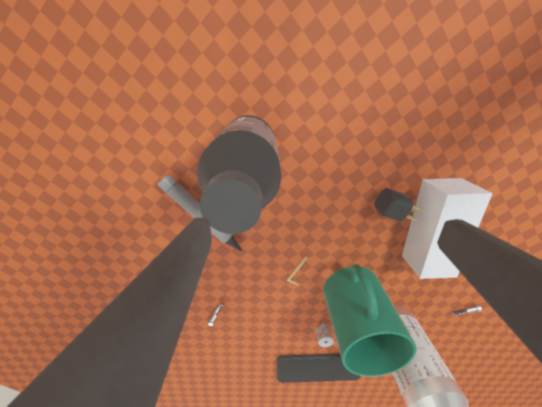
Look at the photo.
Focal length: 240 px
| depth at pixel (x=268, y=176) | 139 millimetres |
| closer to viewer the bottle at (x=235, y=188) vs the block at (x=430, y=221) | The bottle |
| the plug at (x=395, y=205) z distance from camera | 245 millimetres |
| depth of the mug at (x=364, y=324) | 247 millimetres |
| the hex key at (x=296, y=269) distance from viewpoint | 316 millimetres |
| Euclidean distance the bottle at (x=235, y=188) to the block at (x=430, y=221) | 237 millimetres |
